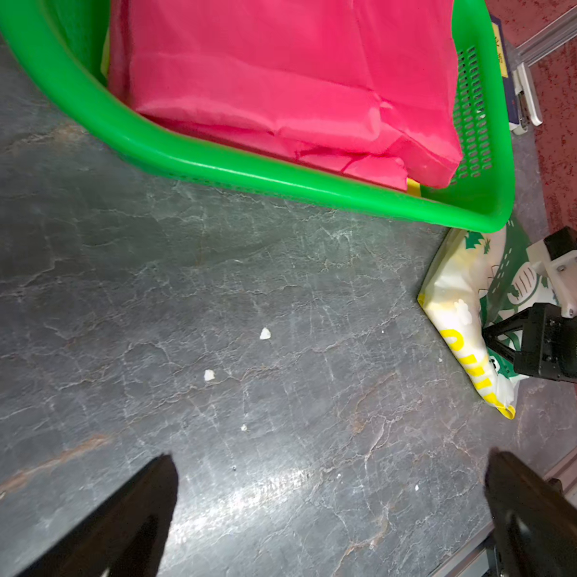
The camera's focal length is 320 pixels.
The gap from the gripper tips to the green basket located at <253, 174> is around 0.122 metres.
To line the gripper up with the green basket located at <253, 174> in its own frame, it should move 0.037 metres to the left and 0.063 metres up.
